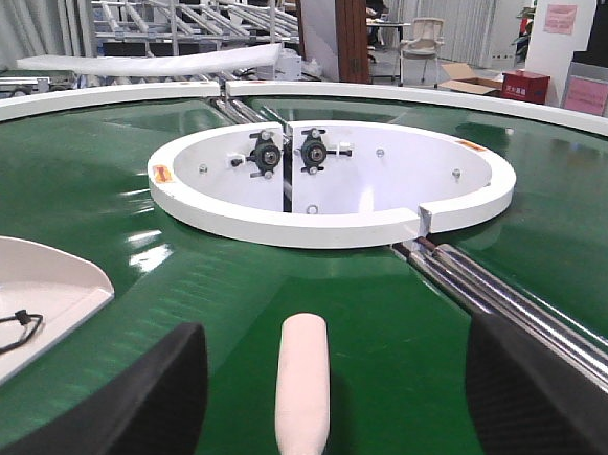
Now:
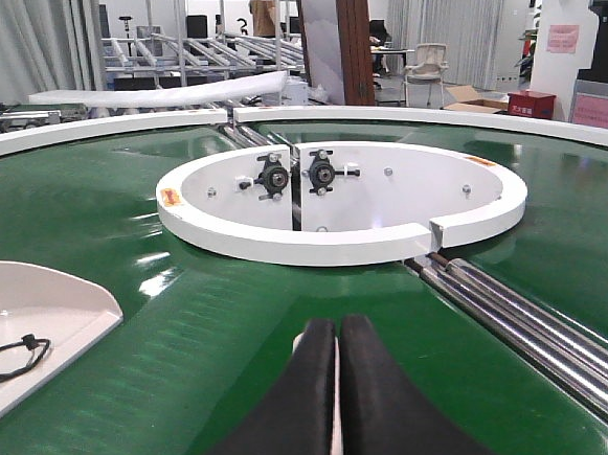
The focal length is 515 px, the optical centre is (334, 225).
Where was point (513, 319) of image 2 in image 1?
[495, 305]
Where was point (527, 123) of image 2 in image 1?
[519, 107]
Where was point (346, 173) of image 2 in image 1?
[338, 152]
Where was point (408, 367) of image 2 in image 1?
[392, 350]
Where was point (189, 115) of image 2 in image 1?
[181, 87]
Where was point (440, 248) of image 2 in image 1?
[428, 233]
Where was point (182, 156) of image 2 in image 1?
[173, 130]
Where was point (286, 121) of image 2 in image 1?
[279, 96]
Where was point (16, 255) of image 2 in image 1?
[6, 228]
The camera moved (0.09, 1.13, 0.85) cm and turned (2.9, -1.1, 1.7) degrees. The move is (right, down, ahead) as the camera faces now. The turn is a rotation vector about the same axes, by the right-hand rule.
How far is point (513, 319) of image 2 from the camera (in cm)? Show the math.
Same point in image 1: (495, 305)
Lens distortion: small
Without the rotation = (495, 305) rotated by (-2.9, 1.1, -1.7) degrees = (510, 327)
Parallax in y = 327 - 319 = 8 px, too small to triangulate
Estimated depth ≈ 56.4 cm
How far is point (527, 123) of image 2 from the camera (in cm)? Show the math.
Same point in image 1: (519, 107)
Lens distortion: small
Without the rotation = (519, 107) rotated by (-2.9, 1.1, -1.7) degrees = (525, 128)
Parallax in y = 128 - 123 = 5 px, too small to triangulate
Estimated depth ≈ 154.0 cm
